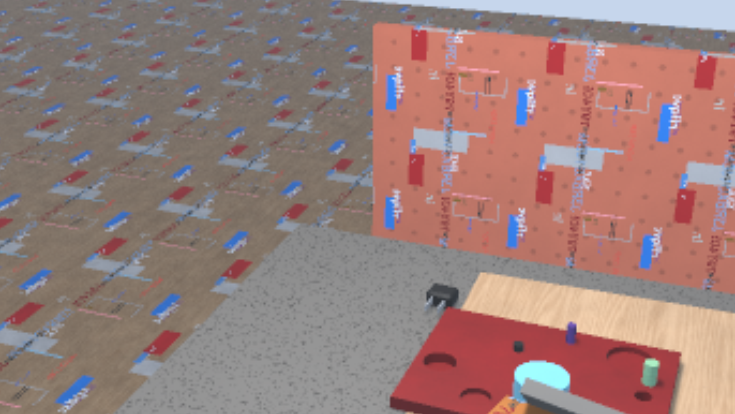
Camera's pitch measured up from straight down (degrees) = 65
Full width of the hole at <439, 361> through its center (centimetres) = 2.9
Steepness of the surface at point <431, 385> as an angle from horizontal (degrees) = 0
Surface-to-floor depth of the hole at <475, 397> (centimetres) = 0.5
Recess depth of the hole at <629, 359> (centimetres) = 0.6
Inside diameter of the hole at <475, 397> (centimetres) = 2.6
